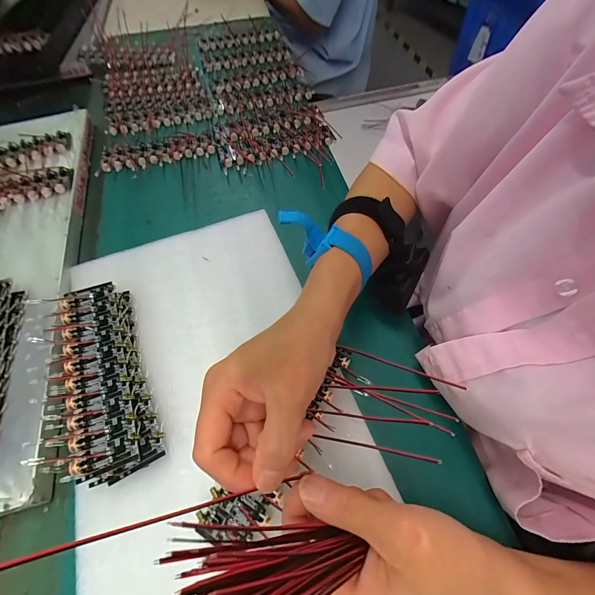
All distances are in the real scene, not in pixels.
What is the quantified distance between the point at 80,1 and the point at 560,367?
84.7 centimetres

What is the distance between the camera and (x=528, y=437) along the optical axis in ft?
0.59

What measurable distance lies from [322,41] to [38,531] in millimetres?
1119

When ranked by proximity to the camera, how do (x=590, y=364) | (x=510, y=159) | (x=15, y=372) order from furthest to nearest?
(x=15, y=372) > (x=510, y=159) > (x=590, y=364)

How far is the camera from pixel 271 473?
5.97 inches

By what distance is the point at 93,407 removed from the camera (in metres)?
0.24

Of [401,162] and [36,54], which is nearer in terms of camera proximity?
[401,162]

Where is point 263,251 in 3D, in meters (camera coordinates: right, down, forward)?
(-0.036, -0.050, 0.342)

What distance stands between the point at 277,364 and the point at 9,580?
25.1 cm

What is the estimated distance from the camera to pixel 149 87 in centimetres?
53.5

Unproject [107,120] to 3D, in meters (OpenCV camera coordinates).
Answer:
(-0.298, -0.278, 0.500)

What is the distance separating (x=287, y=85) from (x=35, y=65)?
41.9 cm

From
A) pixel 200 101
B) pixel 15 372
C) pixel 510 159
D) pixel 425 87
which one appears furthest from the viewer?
pixel 425 87

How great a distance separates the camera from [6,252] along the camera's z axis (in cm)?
35.8

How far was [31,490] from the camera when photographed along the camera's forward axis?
0.739 feet

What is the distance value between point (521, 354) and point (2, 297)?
16.54 inches

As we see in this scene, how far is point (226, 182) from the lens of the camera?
0.42 metres

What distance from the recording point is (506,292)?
0.21 m

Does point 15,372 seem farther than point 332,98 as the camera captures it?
No

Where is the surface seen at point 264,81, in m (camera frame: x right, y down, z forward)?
(-0.057, -0.371, 0.546)

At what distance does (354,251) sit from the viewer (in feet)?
0.75

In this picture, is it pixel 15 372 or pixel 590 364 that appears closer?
pixel 590 364

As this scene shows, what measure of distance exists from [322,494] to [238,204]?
33.6cm
